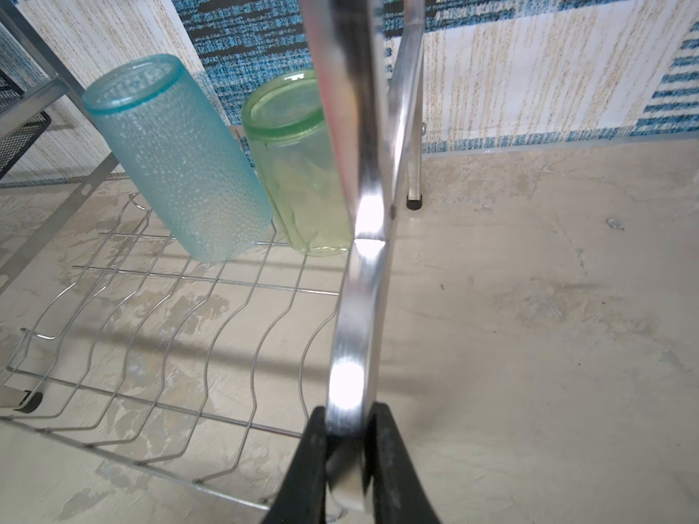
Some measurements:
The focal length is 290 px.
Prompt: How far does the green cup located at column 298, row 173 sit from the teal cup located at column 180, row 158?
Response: I'd say 0.074 metres.

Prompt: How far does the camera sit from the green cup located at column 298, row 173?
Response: Around 0.175 metres.

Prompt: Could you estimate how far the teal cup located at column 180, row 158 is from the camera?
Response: Roughly 0.180 metres.

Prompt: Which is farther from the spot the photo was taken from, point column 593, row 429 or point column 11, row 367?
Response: I'd go with point column 11, row 367.

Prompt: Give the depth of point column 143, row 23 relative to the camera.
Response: Around 0.305 metres.

